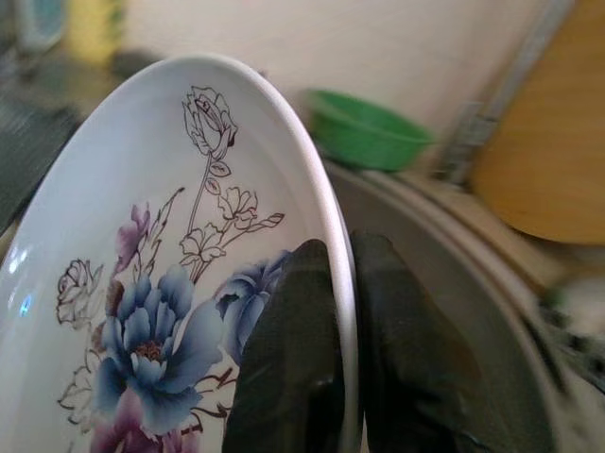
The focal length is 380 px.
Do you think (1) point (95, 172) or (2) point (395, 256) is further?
(1) point (95, 172)

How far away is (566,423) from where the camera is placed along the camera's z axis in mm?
202

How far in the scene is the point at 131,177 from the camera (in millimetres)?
172

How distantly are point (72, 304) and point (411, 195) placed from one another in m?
0.295

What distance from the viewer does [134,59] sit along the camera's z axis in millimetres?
391

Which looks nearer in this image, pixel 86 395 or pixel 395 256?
pixel 395 256

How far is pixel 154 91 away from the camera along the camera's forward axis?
0.150 metres

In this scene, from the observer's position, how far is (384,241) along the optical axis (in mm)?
83

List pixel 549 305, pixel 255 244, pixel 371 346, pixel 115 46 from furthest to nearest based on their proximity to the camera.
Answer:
pixel 115 46 → pixel 549 305 → pixel 255 244 → pixel 371 346

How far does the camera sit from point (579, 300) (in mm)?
247

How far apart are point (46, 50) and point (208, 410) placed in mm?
369

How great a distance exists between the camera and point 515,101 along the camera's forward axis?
420 mm

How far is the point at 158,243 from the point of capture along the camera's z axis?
16.0cm

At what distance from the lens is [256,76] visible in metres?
0.109

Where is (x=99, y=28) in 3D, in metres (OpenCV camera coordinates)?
(-0.195, -0.185, 0.365)

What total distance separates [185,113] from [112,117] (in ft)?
0.124

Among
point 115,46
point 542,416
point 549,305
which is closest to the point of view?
point 542,416

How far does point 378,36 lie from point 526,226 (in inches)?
10.59

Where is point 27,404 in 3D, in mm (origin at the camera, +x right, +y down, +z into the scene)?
(-116, 77, 160)

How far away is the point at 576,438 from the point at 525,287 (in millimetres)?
115

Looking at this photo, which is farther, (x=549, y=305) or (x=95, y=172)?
(x=549, y=305)

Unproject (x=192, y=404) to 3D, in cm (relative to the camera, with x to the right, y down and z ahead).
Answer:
(-3.5, 5.7, 11.8)
